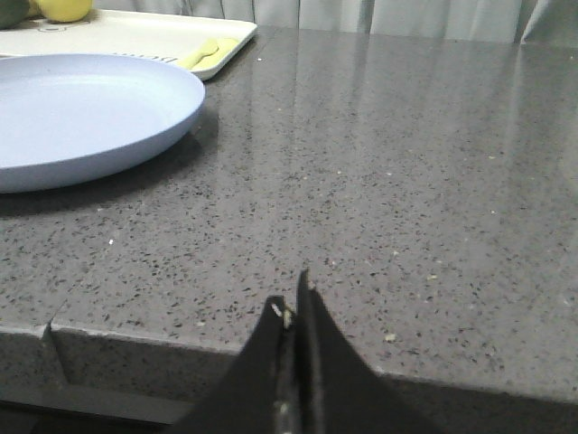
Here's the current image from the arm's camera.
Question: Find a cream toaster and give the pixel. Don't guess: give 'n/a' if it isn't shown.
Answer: n/a

Question: Where in the image do you see the plate, and how far from the camera (in inches)? Don't guess: give 'n/a' if it isn't shown.
Answer: (80, 118), 14.4 inches

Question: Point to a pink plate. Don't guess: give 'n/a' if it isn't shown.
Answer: n/a

